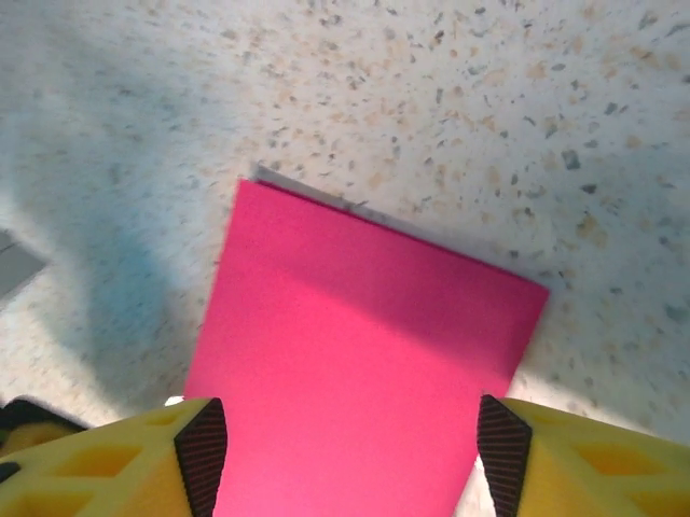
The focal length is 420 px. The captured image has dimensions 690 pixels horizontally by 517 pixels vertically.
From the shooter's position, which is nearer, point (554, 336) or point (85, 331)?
point (554, 336)

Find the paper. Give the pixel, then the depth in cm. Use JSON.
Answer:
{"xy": [356, 345], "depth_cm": 12.7}

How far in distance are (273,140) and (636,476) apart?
120mm

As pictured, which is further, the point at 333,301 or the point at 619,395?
the point at 333,301

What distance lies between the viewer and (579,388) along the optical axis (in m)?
0.101

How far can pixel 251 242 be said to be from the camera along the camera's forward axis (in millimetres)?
140

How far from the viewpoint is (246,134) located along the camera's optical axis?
0.454ft

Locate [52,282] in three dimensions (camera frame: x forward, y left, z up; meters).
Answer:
(0.208, 0.147, -0.010)

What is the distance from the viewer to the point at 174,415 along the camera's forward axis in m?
0.080

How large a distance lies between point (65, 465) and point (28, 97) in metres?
0.202

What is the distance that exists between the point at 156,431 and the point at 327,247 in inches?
2.75

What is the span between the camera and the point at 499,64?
0.100m

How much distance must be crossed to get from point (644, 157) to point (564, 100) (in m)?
0.021

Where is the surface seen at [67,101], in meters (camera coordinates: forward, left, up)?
(0.183, 0.122, 0.071)

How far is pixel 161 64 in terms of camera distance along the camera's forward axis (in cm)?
15.3

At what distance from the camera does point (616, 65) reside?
3.51 inches

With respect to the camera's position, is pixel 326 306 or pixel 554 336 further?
pixel 326 306

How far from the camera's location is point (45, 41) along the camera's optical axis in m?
0.184
